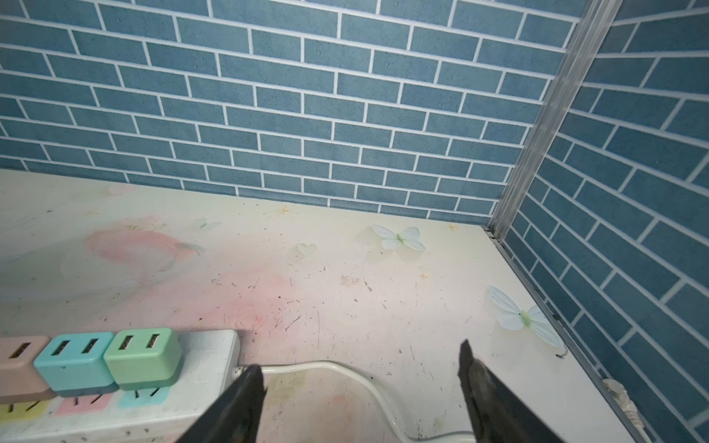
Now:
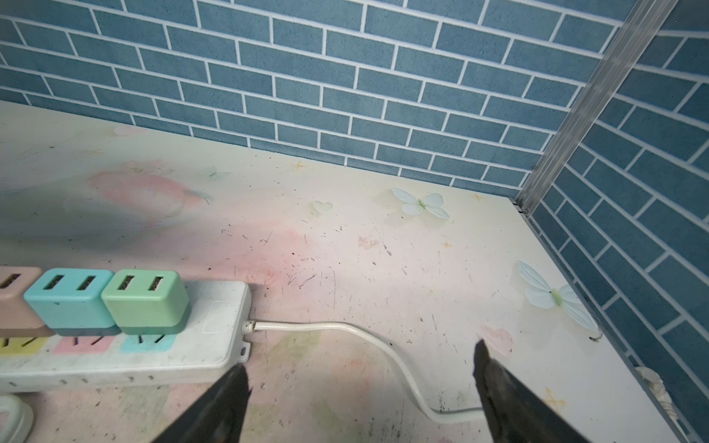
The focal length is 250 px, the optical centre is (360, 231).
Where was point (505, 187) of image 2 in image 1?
[477, 216]
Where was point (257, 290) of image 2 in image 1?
[246, 336]
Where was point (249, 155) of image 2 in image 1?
[237, 204]
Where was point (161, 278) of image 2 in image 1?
[157, 335]
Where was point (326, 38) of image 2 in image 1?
[304, 100]
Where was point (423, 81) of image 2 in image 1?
[392, 130]
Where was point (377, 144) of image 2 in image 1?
[356, 185]
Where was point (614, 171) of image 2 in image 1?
[565, 198]
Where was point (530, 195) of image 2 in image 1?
[500, 221]
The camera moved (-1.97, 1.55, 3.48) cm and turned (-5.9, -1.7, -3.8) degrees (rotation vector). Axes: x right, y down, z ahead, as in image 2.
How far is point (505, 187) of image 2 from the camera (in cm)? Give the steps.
In image 1: (477, 216)
Lens distortion: small
Corrected for the turn = (477, 216) rotated by (5.9, 1.7, 3.8) degrees = (489, 198)
Disparity in x = 489 - 505 = -16 px
Pixels from centre = 489 - 360 = 129 px
Depth = (focal length × move right - pixels from centre × move ahead) / disparity = (250 × (-1.97) - 129 × 3.48) / (-16) = (-492.5 - 448.92) / (-16) = -941.42 / (-16) = 58.8 cm
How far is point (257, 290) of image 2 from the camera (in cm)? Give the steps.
In image 1: (246, 336)
Lens distortion: small
Corrected for the turn = (246, 336) rotated by (5.9, 1.7, 3.8) degrees = (253, 299)
Disparity in y = 299 - 290 = 9 px, too small to triangulate
Depth ≈ 28.0 cm
